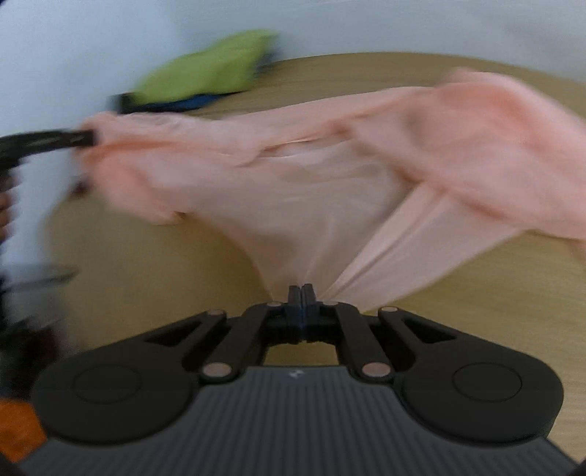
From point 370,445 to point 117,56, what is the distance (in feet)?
3.686

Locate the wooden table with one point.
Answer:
[146, 264]

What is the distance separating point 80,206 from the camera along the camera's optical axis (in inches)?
19.35

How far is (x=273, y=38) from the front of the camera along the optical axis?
23.41 inches

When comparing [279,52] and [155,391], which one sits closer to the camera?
[155,391]

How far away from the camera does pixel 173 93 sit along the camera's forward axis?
60.8 centimetres

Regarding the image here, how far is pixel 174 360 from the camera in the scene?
0.203 ft

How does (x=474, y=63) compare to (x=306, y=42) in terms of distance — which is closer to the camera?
(x=474, y=63)

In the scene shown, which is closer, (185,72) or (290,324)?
(290,324)

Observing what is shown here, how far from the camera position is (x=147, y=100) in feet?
2.062

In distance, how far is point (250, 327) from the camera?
0.277 feet

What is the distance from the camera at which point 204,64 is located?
57.4 centimetres

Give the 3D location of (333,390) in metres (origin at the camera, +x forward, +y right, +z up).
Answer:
(0.055, 0.008, -0.031)

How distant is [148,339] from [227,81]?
671 mm

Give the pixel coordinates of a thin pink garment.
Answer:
(329, 175)

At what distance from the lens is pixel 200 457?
35 mm

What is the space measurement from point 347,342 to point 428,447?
0.135 feet

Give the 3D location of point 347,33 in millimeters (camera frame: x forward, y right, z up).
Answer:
(486, 118, 523)
